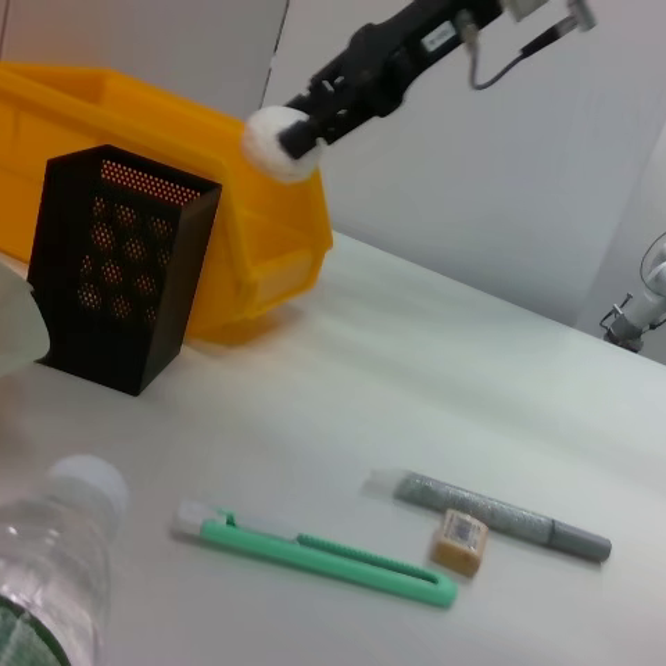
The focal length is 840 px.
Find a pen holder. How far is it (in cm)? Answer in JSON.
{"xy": [125, 221], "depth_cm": 42.4}
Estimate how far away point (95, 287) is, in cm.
43.9
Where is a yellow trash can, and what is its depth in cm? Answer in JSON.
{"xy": [45, 111], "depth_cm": 52.6}
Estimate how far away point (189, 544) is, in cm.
35.9
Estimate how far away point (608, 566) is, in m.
0.451
